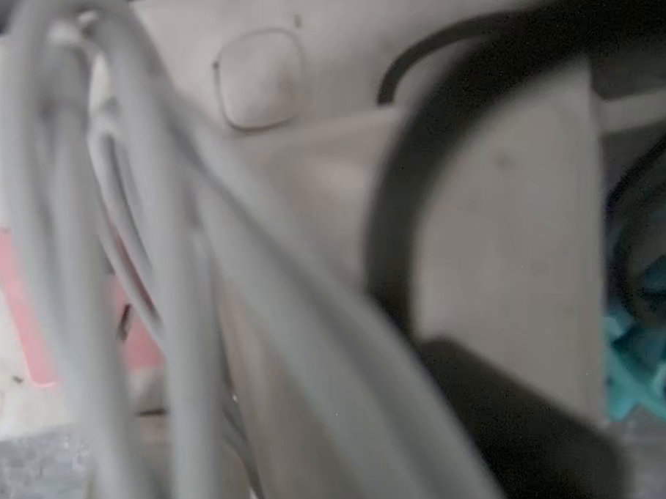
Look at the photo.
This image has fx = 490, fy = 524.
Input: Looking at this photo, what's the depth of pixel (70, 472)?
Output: 0.13 m.
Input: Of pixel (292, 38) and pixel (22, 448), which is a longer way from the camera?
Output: Pixel (22, 448).
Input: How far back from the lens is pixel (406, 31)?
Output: 0.10 m.
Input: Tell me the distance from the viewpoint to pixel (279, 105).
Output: 0.10 m.
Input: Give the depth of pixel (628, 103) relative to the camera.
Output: 0.15 m.
